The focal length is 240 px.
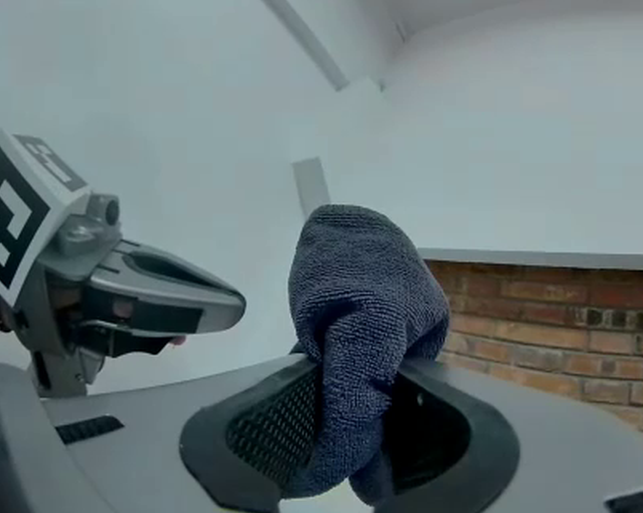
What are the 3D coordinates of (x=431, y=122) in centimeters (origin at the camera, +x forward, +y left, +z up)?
(81.2, -42.8, 52.9)

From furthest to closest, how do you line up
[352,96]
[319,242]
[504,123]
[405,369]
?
1. [352,96]
2. [504,123]
3. [319,242]
4. [405,369]

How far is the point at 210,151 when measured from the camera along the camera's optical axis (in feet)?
2.21

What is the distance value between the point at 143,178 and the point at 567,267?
1.15 meters

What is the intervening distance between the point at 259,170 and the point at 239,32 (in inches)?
22.10

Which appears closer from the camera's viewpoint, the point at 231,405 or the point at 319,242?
the point at 231,405

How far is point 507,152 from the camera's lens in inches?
21.61

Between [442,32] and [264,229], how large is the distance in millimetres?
1691

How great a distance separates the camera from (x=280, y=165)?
84.6 centimetres

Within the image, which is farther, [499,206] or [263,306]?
[263,306]

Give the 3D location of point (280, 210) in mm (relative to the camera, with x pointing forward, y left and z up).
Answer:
(857, 148, 165)

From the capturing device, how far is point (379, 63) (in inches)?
46.85

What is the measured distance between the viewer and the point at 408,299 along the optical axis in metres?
0.09

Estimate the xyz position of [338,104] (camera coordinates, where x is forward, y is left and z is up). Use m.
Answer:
(0.970, -0.066, 0.684)

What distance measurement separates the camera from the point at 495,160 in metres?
0.57

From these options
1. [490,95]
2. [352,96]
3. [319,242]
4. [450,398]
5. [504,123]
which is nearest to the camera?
[450,398]

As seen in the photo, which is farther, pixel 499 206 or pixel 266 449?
pixel 499 206

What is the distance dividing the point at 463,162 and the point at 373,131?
1.630ft

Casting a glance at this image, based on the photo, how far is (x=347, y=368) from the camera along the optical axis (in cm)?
8.4

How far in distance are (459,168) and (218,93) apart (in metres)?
0.82

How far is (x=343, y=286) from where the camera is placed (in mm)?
92

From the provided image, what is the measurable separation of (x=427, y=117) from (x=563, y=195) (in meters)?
0.63

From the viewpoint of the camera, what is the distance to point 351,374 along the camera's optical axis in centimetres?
8.4
